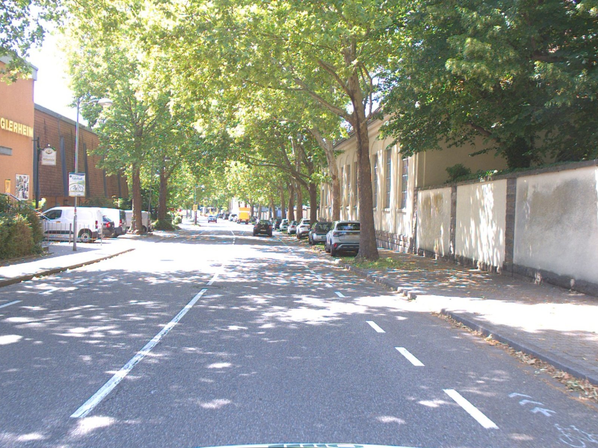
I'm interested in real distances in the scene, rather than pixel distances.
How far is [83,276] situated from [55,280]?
1.19 metres

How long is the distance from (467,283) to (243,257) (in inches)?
474

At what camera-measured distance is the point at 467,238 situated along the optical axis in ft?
68.1

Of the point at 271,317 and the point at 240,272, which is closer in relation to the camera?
the point at 271,317

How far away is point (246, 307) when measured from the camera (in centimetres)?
1066

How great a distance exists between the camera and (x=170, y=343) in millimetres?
7317

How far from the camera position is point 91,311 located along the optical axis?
979 centimetres

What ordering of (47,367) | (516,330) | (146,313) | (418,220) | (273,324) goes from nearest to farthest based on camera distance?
(47,367), (516,330), (273,324), (146,313), (418,220)

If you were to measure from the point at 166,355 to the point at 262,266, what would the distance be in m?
13.3

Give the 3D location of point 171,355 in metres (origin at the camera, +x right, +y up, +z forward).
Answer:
(-1.42, -1.40, 6.69)

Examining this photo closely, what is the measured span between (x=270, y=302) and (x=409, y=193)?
19.3m

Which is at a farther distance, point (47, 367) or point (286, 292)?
point (286, 292)

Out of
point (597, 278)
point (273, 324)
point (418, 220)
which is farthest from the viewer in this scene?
point (418, 220)

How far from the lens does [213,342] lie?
24.7 feet

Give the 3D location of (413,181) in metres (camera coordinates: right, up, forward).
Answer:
(5.42, 1.93, 28.76)

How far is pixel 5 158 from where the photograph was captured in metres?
24.7

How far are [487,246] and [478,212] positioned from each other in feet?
4.36

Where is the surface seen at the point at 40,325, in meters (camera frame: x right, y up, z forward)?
(-3.67, -1.38, 8.50)

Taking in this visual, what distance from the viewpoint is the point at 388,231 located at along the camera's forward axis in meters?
33.5

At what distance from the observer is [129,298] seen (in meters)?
11.4

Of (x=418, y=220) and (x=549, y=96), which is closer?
(x=549, y=96)

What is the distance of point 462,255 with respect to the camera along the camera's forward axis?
21147 mm

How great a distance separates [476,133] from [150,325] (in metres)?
21.6
